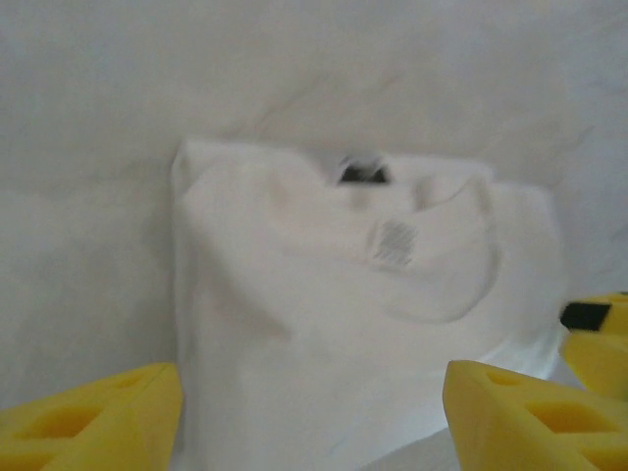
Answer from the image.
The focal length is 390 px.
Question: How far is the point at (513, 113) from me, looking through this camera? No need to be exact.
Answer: 348 mm

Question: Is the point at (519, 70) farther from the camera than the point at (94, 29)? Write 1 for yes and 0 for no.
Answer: 1

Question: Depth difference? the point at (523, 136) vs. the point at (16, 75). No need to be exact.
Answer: 190 mm

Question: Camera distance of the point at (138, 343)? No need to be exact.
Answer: 178 mm

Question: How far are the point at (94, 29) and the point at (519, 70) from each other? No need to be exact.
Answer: 355 mm

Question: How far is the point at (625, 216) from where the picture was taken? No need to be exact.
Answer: 448 mm

